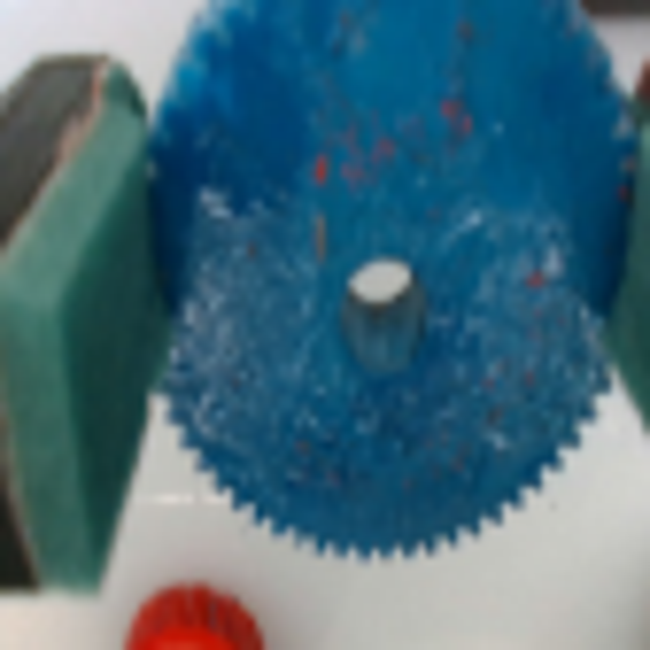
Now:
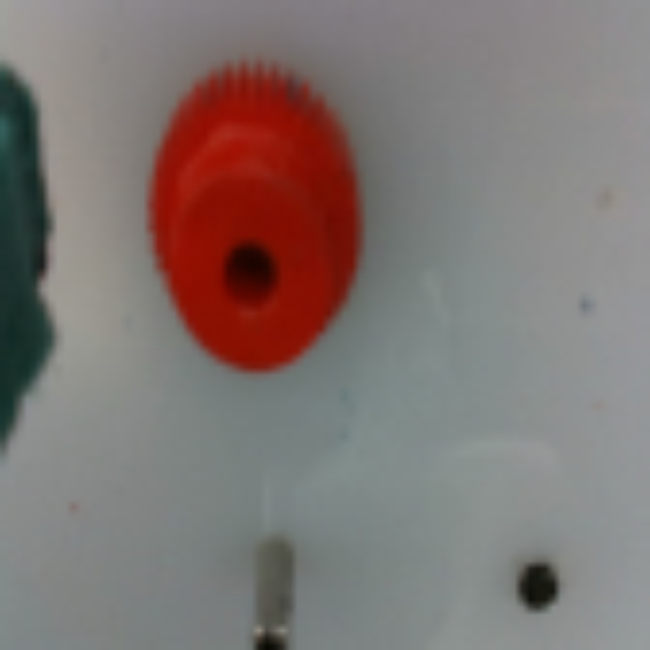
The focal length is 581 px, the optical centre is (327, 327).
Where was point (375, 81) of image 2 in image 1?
out of view
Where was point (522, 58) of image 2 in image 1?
out of view
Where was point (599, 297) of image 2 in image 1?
out of view
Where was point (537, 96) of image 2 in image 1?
out of view
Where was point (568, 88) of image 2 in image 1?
out of view
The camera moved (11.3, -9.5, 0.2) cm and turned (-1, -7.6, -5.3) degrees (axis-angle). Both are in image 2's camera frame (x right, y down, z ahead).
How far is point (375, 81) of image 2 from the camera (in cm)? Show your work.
Match in image 1: out of view, so can't triangulate
Depth by eye ≈ 23.7 cm
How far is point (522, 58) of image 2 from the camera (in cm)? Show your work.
Match in image 1: out of view, so can't triangulate
Depth by eye ≈ 22.6 cm
